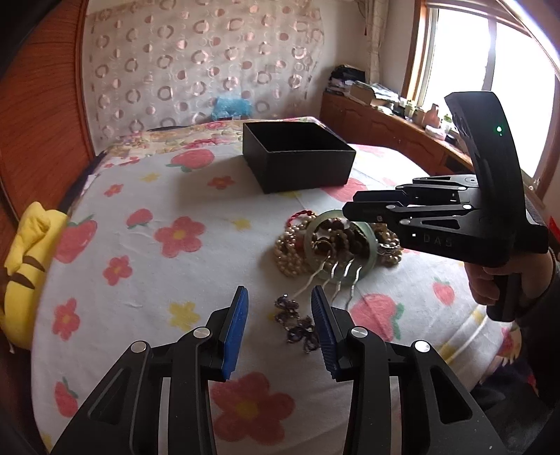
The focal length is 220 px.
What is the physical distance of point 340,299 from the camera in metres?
0.171

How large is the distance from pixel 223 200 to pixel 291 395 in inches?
8.41

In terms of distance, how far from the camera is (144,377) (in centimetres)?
5.0

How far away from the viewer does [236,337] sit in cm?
8.4

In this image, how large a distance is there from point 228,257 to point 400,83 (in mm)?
2223

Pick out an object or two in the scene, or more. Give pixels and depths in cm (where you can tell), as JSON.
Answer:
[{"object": "yellow plush toy", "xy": [25, 265]}, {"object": "wooden dresser", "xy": [402, 137], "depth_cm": 123.4}, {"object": "jewelled hair comb", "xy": [298, 321], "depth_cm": 14.3}]

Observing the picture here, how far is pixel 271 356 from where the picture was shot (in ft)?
0.438

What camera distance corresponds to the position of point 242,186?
0.273m

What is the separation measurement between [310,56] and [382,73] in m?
0.749

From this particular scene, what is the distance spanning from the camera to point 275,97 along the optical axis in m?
1.809

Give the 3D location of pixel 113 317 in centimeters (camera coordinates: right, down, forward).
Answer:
(-13.9, 6.6, 13.1)

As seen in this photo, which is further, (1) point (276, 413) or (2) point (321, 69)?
(2) point (321, 69)

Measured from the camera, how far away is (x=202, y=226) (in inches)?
8.47

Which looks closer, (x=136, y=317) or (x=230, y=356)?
(x=230, y=356)

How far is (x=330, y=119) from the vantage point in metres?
1.968

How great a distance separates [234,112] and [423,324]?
2.093 metres

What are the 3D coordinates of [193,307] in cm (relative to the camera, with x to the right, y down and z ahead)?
(-6.8, 5.4, 15.3)

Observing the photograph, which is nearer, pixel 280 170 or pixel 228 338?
pixel 228 338
